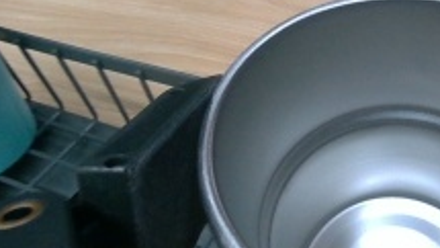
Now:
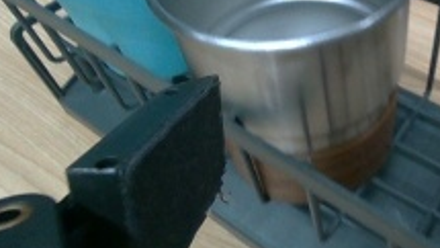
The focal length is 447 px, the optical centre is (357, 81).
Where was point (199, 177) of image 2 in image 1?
on the gripper
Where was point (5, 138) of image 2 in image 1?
out of view
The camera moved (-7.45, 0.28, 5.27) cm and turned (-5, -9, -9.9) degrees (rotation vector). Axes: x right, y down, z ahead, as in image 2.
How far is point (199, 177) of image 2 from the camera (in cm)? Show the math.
In image 1: it moves with the camera, so can't triangulate
Estimated depth: about 8.1 cm
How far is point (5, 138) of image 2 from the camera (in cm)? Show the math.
In image 1: out of view, so can't triangulate
Estimated depth: about 24.4 cm
